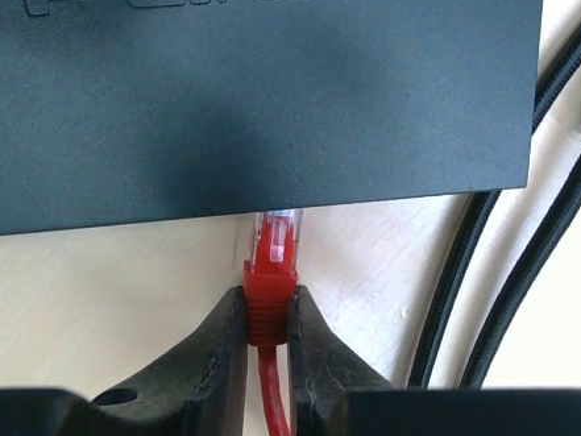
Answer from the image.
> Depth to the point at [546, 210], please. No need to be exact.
About 15 centimeters
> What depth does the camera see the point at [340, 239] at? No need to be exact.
About 15 centimeters
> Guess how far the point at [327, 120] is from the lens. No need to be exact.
About 11 centimeters
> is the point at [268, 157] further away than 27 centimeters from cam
No
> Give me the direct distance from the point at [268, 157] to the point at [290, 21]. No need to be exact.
About 3 centimeters
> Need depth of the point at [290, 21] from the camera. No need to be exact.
About 10 centimeters
